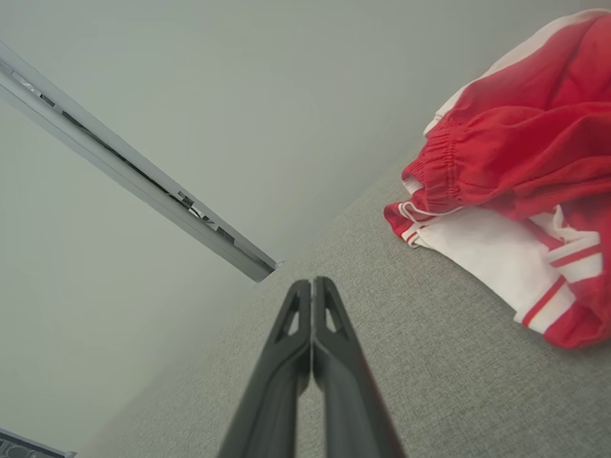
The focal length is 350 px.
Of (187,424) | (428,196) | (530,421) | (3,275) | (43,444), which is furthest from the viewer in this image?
(43,444)

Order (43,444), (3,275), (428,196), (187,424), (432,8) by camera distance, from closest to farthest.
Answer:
(428,196) → (187,424) → (432,8) → (3,275) → (43,444)

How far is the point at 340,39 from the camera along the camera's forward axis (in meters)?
0.584

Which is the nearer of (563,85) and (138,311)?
(563,85)

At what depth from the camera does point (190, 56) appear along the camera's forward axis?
587 mm

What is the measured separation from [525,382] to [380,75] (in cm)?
55.4

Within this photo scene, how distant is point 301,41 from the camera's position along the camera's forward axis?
58.4 cm

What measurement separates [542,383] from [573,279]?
58 mm

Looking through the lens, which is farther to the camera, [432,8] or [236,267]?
[236,267]

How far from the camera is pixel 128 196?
67.8 centimetres

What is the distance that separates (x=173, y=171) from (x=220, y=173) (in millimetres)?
88

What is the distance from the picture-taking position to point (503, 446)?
0.161m

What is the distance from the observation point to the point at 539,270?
7.62 inches

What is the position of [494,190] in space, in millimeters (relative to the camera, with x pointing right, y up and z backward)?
(111, 22, -204)

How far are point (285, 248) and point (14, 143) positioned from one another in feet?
1.736

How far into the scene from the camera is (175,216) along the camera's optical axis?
705 mm

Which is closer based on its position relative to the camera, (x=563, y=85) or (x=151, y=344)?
(x=563, y=85)

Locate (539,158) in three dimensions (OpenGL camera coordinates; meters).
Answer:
(0.128, 0.039, -0.190)

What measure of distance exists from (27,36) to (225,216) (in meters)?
0.420

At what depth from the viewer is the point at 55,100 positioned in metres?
0.605

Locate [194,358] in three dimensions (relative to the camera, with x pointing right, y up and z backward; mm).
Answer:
(-146, -169, -443)

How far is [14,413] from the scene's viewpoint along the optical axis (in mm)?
894

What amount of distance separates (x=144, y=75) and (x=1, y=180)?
0.342 m
